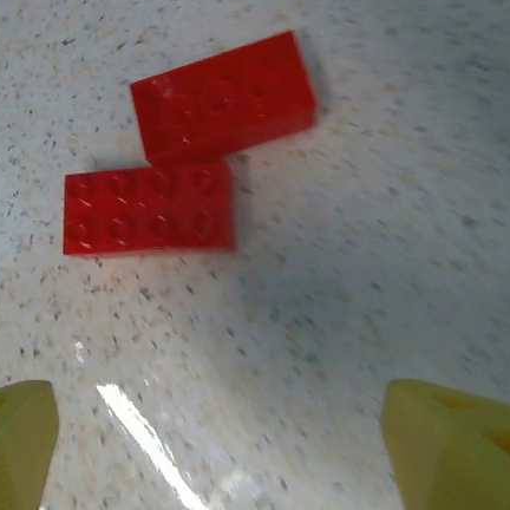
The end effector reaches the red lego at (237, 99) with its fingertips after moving 0.7 cm to the right, 4.1 cm up and 10.0 cm forward.
